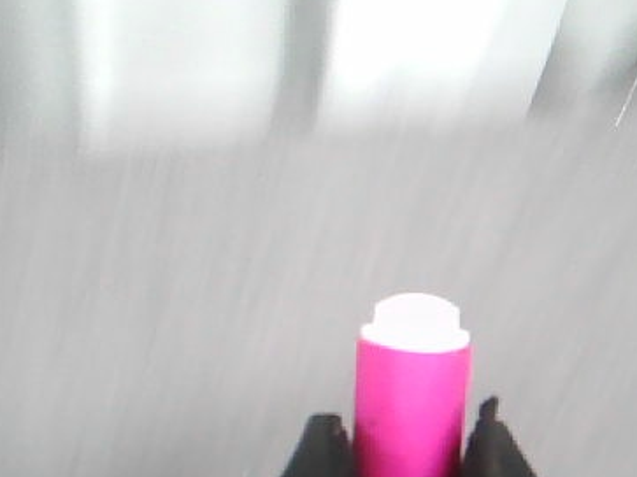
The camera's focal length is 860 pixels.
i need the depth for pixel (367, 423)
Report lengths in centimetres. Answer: 10.2cm
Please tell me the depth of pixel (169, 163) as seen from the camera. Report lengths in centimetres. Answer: 38.2cm
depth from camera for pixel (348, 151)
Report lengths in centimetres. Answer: 40.6cm
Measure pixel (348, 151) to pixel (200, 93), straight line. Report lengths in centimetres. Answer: 7.1cm
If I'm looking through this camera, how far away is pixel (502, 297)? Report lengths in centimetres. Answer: 38.0cm
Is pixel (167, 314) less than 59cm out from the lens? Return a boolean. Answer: True
